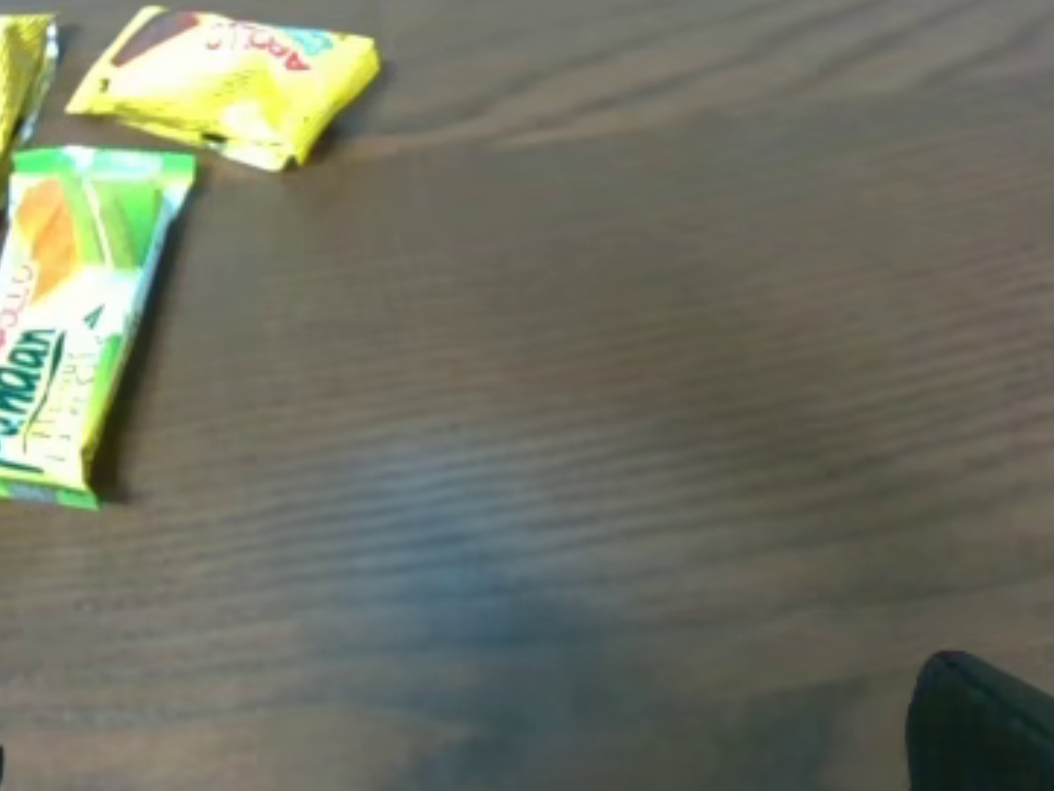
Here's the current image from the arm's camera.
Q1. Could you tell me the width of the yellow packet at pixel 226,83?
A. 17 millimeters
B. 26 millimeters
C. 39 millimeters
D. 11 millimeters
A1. C

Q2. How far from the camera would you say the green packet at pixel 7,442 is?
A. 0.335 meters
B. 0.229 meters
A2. B

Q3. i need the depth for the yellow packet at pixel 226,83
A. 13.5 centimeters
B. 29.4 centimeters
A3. B

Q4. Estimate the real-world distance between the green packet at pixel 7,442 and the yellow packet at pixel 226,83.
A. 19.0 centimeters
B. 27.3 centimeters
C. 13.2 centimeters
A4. C

